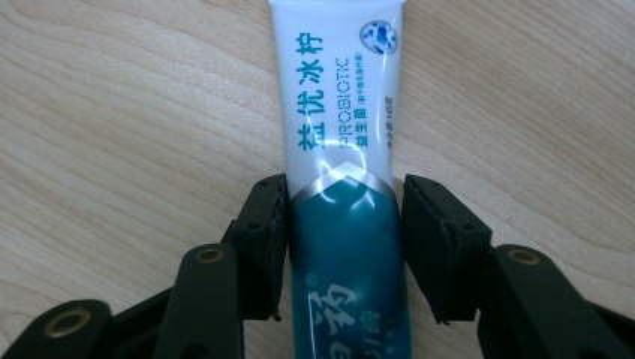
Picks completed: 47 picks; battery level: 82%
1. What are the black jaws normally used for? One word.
Gripping
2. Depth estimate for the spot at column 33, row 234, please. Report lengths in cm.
11.3
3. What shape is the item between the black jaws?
A long, flattened tube
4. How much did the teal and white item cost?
Can't tell from the photo.
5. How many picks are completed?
47 picks have been completed.
